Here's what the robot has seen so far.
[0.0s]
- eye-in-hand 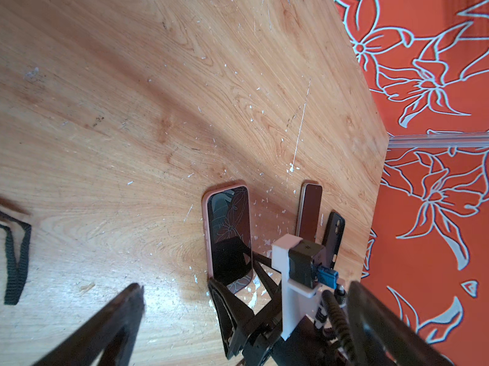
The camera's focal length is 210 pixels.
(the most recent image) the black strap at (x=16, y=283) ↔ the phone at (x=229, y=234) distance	20 centimetres
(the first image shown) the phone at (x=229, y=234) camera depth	29 centimetres
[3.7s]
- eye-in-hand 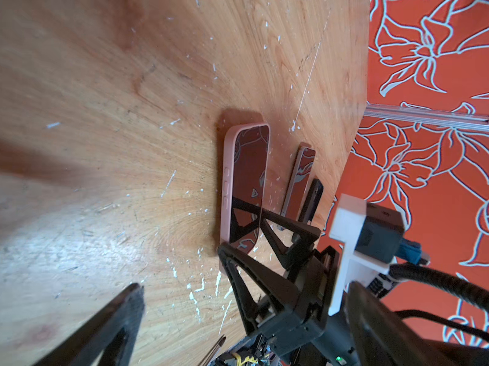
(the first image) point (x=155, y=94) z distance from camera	21 centimetres
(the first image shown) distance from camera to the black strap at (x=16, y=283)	16 centimetres
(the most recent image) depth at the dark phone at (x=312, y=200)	51 centimetres
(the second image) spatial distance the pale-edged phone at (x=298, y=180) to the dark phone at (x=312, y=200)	16 centimetres
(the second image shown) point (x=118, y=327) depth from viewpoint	8 centimetres
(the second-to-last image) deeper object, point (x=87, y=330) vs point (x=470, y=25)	point (x=470, y=25)
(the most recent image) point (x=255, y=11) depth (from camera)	18 centimetres
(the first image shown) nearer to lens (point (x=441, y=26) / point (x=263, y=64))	point (x=263, y=64)
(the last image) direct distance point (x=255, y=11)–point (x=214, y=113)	9 centimetres
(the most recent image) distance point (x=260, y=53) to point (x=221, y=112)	8 centimetres
